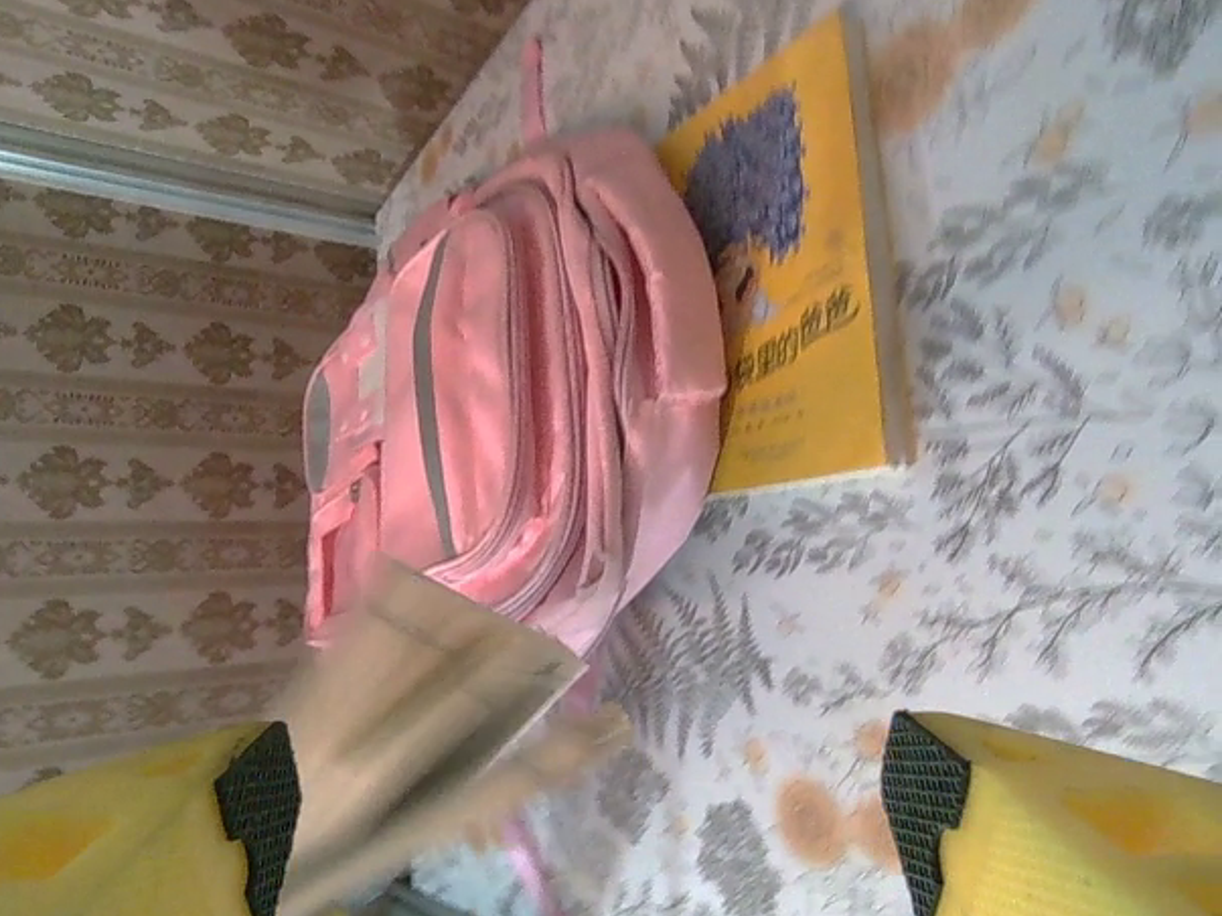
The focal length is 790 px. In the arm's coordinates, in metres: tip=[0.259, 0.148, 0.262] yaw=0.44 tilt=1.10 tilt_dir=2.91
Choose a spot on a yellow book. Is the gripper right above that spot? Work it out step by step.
Yellow book: pixel (797, 313)
Spot straight below the gripper: right of the picture
Error right in the picture ≈ -0.158 m
Error up in the picture ≈ 0.139 m
Picture right, in the arm's axes = (cos(yaw), sin(yaw)) = (cos(0.44), sin(0.44)) = (0.905, 0.426)
Picture up, in the arm's axes = (-sin(yaw), cos(yaw)) = (-0.426, 0.905)
Move = error right × picture right + error up × picture up = -0.158 × (0.905, 0.426) + 0.139 × (-0.426, 0.905) = (-0.202, 0.058) m
New position = tip + move = (0.259, 0.148) + (-0.202, 0.058) = (0.057, 0.206) m
Length of the move = √((-0.202)² + 0.058²) = 0.210 m
Lined up (within 0.02 m)? 0.210 ≥ 0.02, so no
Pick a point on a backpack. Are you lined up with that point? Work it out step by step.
Backpack: pixel (536, 392)
Spot straight below the gripper: right of the picture
Error right in the picture ≈ -0.274 m
Error up in the picture ≈ 0.118 m
Picture right, in the arm's axes = (cos(yaw), sin(yaw)) = (cos(0.44), sin(0.44)) = (0.905, 0.426)
Picture up, in the arm's axes = (-sin(yaw), cos(yaw)) = (-0.426, 0.905)
Move = error right × picture right + error up × picture up = -0.274 × (0.905, 0.426) + 0.118 × (-0.426, 0.905) = (-0.298, -0.010) m
New position = tip + move = (0.259, 0.148) + (-0.298, -0.010) = (-0.039, 0.138) m
Length of the move = √((-0.298)² + (-0.010)²) = 0.298 m
Lined up (within 0.02 m)? 0.298 ≥ 0.02, so no
